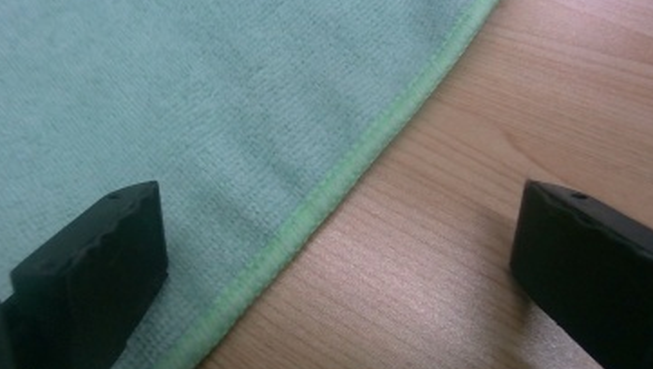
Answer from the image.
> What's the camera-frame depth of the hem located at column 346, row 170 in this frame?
11.2 cm.
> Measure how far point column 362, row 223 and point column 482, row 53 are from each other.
7.1 cm.
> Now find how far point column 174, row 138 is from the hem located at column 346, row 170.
5.2 cm.
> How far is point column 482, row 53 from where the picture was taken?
12.9 cm.
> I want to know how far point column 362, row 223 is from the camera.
10.7 cm.
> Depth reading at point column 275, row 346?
9.5 cm.
